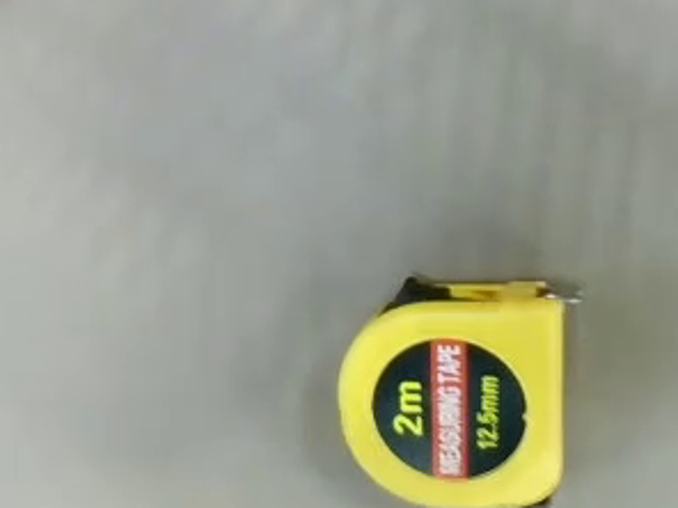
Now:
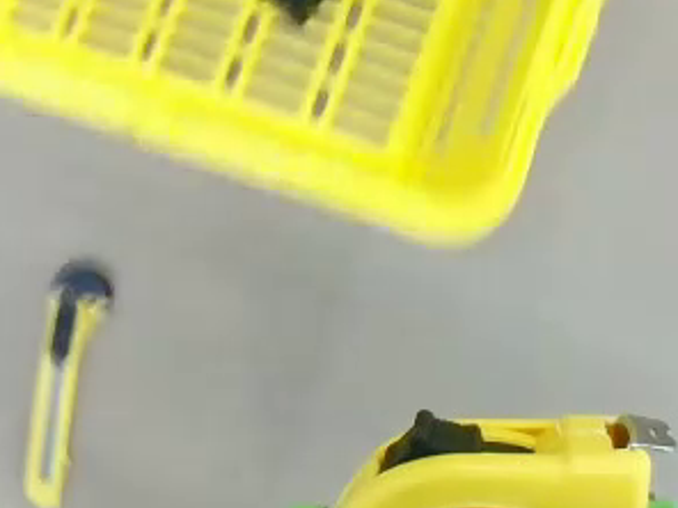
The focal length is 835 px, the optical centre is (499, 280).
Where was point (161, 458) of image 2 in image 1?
[69, 249]
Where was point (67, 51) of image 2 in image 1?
out of view
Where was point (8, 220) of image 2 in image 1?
out of view
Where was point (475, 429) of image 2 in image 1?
on the gripper
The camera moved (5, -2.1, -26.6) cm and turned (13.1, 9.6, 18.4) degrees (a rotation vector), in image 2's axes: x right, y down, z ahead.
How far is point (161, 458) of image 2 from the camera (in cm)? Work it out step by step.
Match in image 1: (69, 249)
Lens distortion: too large to triangulate
Estimated depth ≈ 45.7 cm
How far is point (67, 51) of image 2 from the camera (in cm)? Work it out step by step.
Match in image 1: out of view, so can't triangulate
Estimated depth ≈ 43.0 cm
